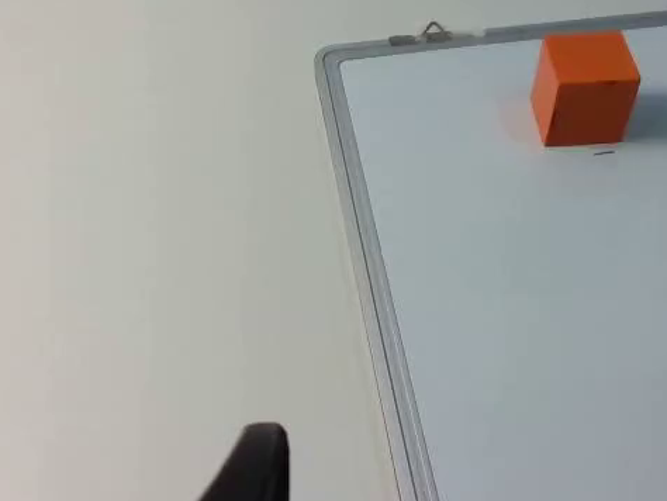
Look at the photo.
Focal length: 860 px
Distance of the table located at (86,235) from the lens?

0.519 metres

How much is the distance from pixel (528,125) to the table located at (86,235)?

0.291 metres

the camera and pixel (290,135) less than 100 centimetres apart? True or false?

true

